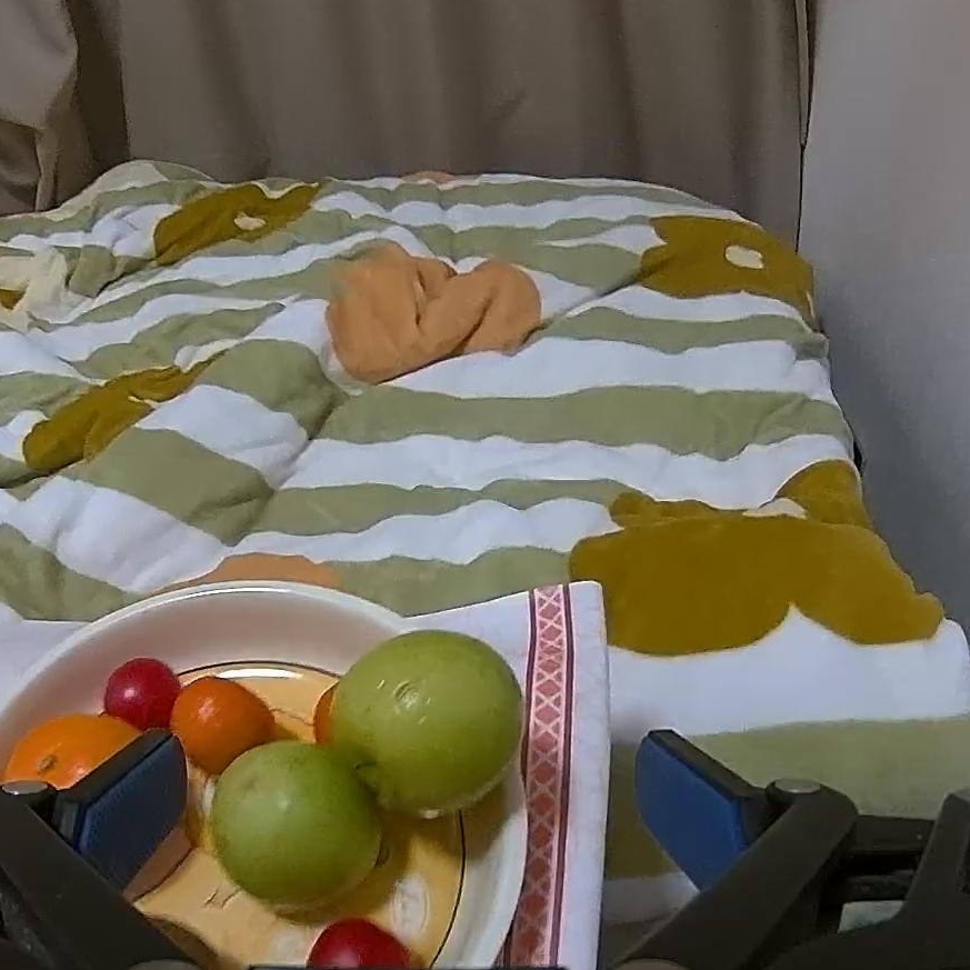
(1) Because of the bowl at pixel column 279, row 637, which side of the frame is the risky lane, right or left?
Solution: left
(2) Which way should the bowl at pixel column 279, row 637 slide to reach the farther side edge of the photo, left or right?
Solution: right
